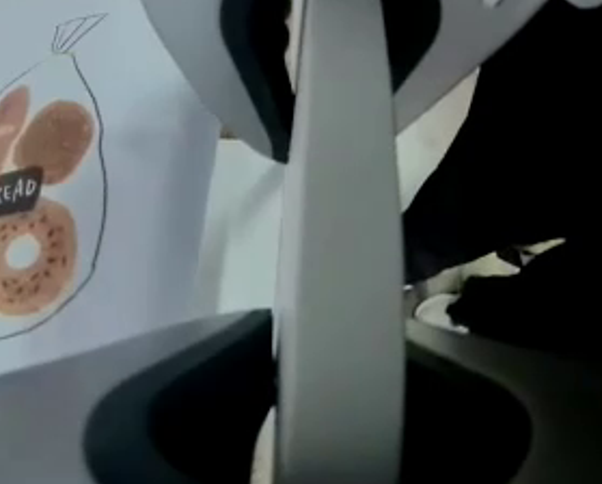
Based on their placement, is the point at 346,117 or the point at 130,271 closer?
the point at 346,117

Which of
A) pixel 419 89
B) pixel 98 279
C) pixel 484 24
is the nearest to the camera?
pixel 484 24

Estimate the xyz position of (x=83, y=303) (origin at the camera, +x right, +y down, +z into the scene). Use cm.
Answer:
(-9.6, 3.2, 13.3)

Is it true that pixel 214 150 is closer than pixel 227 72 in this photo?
No

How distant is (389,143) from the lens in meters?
0.07

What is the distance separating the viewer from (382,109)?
7.4 centimetres

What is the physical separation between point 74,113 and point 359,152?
0.16 m

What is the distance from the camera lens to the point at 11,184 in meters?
0.14

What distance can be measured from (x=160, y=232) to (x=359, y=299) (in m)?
0.10

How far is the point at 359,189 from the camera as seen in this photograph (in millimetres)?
74

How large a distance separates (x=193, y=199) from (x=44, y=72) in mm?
136

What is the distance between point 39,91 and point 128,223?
0.11m

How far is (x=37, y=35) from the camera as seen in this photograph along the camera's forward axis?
0.502 feet

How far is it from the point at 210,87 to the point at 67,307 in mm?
120

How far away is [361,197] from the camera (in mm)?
74

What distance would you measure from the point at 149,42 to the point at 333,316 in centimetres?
18.3

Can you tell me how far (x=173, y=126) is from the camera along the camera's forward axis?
14.9 cm

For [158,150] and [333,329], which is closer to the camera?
[333,329]

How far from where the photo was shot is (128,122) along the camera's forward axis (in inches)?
5.77

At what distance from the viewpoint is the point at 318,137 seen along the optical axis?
0.07m

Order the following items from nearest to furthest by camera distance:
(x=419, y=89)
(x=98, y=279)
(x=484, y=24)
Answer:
1. (x=484, y=24)
2. (x=419, y=89)
3. (x=98, y=279)

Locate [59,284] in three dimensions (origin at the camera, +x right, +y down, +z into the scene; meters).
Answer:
(-0.110, 0.025, 0.133)

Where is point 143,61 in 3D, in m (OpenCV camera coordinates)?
(-0.091, -0.099, 0.153)
